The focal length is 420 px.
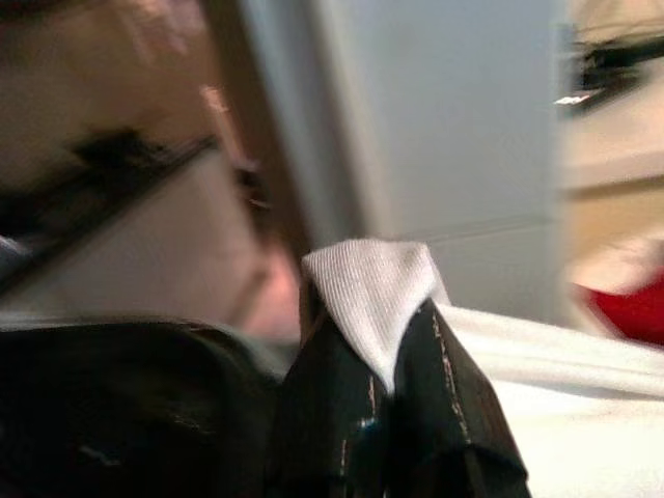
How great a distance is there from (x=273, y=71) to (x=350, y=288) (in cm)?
25.4

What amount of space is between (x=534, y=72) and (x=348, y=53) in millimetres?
117

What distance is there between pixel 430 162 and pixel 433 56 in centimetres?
6.9

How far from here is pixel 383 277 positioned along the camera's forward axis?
7.7 centimetres

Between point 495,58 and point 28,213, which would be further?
point 28,213

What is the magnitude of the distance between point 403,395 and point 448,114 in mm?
251

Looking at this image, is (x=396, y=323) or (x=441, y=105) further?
(x=441, y=105)

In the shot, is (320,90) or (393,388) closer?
(393,388)

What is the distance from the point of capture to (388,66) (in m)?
0.27

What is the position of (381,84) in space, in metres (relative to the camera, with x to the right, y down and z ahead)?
(0.030, -0.106, 0.270)

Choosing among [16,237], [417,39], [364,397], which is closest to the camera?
[364,397]

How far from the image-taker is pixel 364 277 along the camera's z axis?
0.253 feet

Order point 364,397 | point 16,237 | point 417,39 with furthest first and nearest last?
point 16,237
point 417,39
point 364,397

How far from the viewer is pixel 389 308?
2.78 inches

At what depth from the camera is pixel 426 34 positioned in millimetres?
255

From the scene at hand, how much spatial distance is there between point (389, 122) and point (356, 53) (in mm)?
49

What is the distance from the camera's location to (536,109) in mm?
271

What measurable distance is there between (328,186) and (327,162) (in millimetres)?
20

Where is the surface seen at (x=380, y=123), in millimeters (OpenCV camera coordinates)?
(30, -84, 282)

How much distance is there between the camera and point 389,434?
0.06m

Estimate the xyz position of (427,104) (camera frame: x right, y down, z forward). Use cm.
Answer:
(6.1, -9.6, 27.6)

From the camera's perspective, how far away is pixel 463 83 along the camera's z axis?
10.53 inches

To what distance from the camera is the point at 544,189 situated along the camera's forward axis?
300mm
